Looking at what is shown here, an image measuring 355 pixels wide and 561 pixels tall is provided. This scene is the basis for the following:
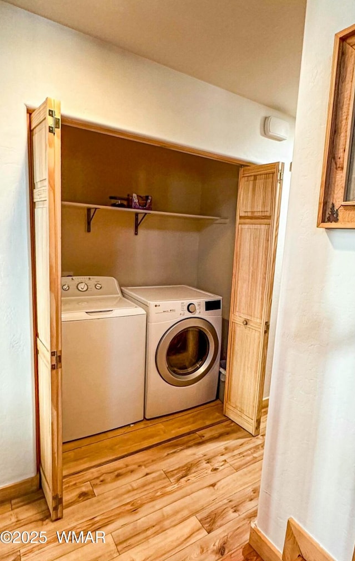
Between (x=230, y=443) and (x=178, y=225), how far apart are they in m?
2.00

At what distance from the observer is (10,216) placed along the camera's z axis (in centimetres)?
153

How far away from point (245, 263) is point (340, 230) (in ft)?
4.19

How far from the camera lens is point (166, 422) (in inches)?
96.6

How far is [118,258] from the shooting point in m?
2.87

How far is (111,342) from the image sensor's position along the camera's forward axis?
218cm

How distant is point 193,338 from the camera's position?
2.67m

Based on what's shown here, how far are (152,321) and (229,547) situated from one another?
1355mm

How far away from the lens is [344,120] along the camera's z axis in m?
1.01

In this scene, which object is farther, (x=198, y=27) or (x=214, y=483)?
(x=214, y=483)

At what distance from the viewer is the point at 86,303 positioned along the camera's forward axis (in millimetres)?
2385

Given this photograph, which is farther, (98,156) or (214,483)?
(98,156)

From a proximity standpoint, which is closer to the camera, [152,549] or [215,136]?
[152,549]

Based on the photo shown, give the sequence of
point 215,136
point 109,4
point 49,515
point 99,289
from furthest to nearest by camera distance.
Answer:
point 99,289, point 215,136, point 49,515, point 109,4

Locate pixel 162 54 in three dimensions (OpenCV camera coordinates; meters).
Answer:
(-0.08, -1.25, 1.71)

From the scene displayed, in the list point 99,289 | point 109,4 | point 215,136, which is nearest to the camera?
point 109,4

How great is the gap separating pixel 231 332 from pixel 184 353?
1.51 ft

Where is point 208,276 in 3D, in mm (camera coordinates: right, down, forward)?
(317, -37, 3184)

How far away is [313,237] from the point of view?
45.7 inches

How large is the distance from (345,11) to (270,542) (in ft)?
6.89

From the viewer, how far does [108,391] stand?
7.29ft

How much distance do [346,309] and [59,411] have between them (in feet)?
4.31

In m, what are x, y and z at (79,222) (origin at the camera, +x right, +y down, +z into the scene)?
(-0.83, -0.49, 2.63)
